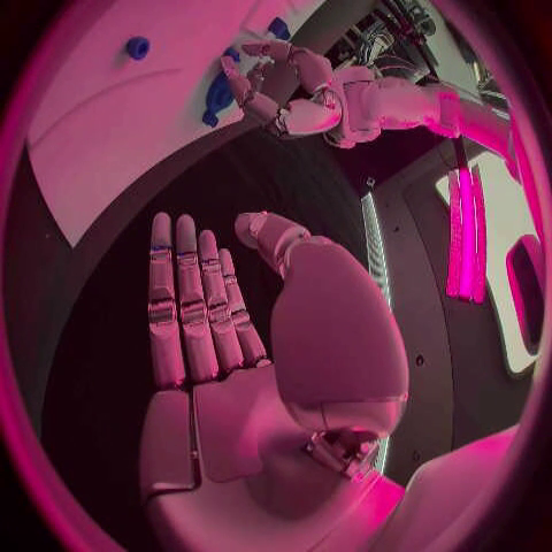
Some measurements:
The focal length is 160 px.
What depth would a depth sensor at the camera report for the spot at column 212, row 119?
18.4 centimeters
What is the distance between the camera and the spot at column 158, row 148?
14.1 centimeters
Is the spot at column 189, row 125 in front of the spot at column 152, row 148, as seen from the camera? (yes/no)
no
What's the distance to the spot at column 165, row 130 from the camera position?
13.0 centimeters
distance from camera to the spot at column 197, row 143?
22.8 centimeters
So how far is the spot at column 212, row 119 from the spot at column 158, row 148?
9.5 centimeters
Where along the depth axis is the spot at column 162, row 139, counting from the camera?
13.7 centimeters
